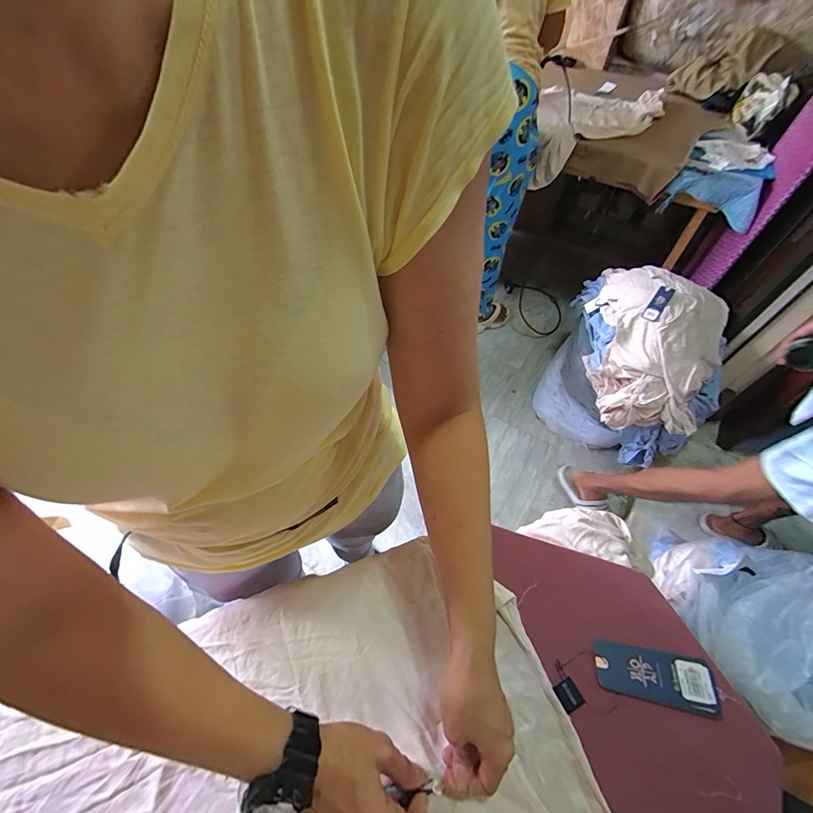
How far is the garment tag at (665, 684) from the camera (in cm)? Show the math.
Opposite edges: (593, 660), (718, 692)
Physical span ~ 14.1 cm
Span in pixels = sqrt((718 - 593)**2 + (692 - 660)**2) = 129 px
Focal length ~ 370 px
Distance from the camera = focal length * physical span / span in pixels = 370 * 14.1 / 129 = 40.4 cm
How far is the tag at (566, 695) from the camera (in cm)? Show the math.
Opposite edges: (560, 681), (577, 709)
Physical span ~ 3.5 cm
Span in pixels = sqrt((577 - 560)**2 + (709 - 681)**2) = 33 px
Distance from the camera = focal length * physical span / span in pixels = 370 * 3.5 / 33 = 39.2 cm
